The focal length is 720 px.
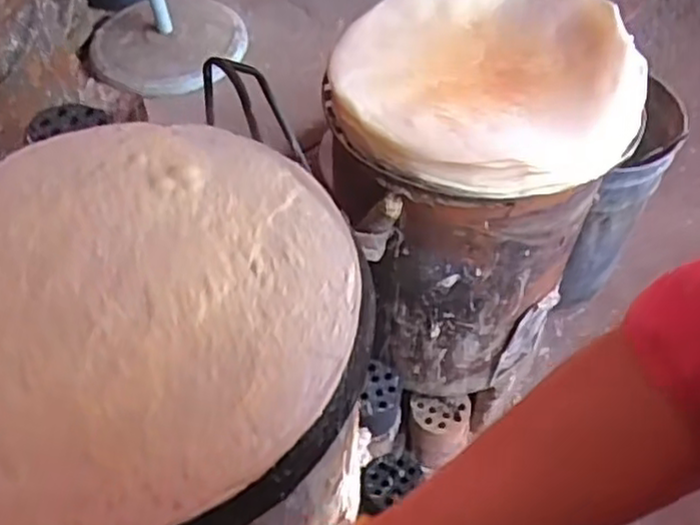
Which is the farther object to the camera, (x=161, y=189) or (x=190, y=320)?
(x=161, y=189)

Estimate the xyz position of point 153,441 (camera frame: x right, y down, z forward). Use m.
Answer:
(-0.139, 0.127, 0.517)

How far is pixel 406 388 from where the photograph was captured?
122.7cm

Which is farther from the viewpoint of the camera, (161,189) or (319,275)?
(161,189)

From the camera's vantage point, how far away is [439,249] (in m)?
0.911

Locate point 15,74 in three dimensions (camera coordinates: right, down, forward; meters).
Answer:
(-0.527, -0.296, 1.142)

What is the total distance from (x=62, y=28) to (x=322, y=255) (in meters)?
2.230

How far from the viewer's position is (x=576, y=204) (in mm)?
928

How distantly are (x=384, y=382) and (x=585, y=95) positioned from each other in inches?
21.48

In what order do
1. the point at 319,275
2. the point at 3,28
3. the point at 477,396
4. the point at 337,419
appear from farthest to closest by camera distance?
the point at 477,396 > the point at 3,28 > the point at 319,275 > the point at 337,419

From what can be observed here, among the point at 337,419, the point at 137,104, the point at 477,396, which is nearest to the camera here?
the point at 337,419

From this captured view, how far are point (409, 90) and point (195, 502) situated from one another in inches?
23.24

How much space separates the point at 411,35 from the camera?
982mm

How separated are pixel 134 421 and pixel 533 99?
64.6 centimetres

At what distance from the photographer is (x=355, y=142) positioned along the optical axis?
90.7cm

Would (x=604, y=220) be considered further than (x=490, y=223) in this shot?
Yes

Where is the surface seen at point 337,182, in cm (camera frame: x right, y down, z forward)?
(-1.7, -11.3, 101.9)

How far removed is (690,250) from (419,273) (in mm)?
1159

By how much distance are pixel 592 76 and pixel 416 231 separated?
312 mm

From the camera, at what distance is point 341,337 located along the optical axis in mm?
567

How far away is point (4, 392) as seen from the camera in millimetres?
548

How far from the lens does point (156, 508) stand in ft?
1.612

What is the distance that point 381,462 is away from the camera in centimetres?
127.9
